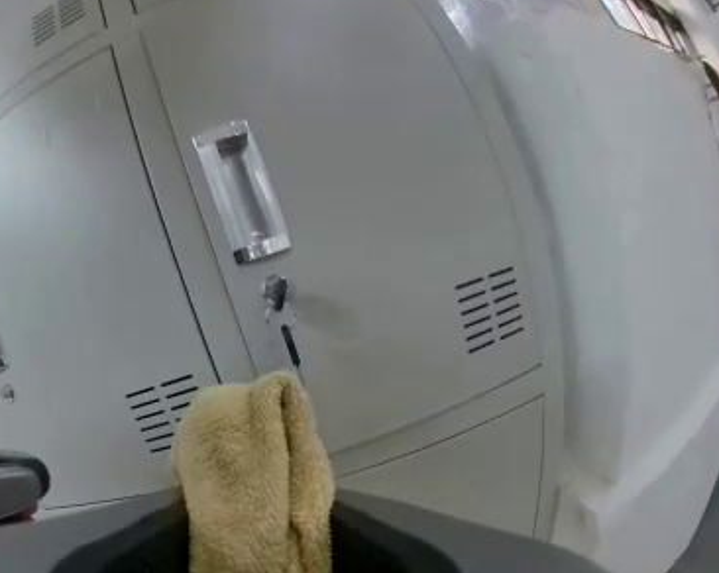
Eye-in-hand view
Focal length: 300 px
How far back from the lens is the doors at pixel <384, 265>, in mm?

The distance between the lens and the doors at pixel <384, 265> is 237 mm.

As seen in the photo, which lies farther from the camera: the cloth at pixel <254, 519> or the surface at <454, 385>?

Given the cloth at pixel <254, 519> and the surface at <454, 385>, the farther one from the lens is the surface at <454, 385>.

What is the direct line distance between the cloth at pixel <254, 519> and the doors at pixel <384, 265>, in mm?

Measured in 3D, the distance from the cloth at pixel <254, 519> to the doors at pixel <384, 265> is 198 mm.

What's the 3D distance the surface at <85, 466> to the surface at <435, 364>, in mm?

Taking depth into account, the surface at <85, 466> and the surface at <435, 364> are 338 mm apart.

